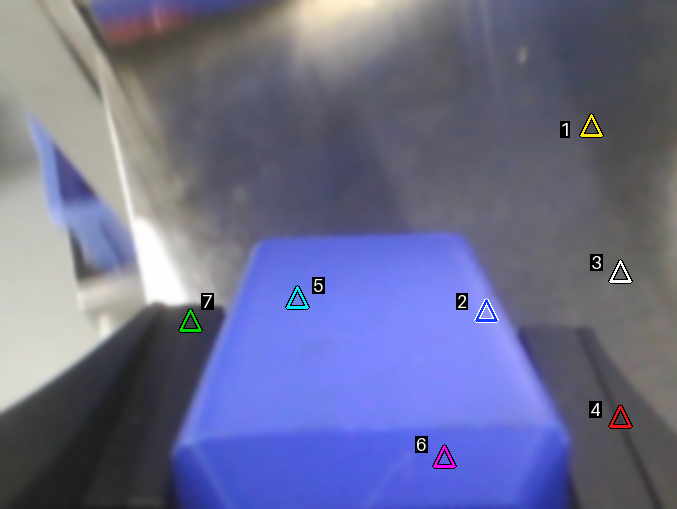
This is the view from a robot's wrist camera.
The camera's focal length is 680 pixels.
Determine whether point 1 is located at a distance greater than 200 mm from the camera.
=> Yes.
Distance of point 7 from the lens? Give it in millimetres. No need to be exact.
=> 113 mm.
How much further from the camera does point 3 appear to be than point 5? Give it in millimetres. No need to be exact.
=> 253 mm.
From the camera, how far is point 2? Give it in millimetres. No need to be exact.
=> 100 mm.
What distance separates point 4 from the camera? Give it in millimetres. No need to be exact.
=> 89 mm.
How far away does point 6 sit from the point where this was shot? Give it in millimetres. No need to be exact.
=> 73 mm.
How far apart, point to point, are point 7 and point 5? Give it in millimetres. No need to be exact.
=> 20 mm.
